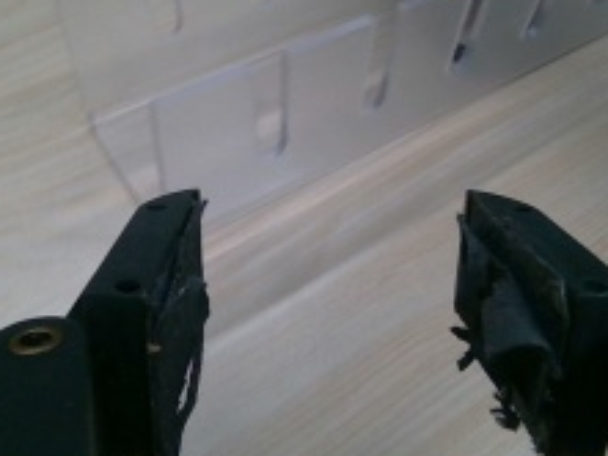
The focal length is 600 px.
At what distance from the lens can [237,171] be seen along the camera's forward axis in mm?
181

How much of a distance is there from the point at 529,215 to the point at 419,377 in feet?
0.328

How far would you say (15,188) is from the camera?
0.205m

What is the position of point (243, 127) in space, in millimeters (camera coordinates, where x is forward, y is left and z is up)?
(164, 17, 28)

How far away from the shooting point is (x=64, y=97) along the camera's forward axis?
230mm

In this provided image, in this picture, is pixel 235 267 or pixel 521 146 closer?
pixel 235 267

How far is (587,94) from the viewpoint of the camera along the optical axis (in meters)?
0.261

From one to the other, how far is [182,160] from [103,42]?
65 mm

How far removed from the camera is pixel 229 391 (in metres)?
0.175

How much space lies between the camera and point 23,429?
0.182ft

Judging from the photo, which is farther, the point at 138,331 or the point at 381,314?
the point at 381,314

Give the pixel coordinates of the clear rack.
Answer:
(306, 56)

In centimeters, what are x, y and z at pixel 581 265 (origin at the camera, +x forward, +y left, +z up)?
(8.0, -3.6, -0.5)

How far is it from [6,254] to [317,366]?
10.6cm

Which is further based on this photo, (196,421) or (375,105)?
(375,105)

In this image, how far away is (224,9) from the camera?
0.212 meters

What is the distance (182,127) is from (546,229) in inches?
3.59

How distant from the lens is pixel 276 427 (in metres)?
0.171
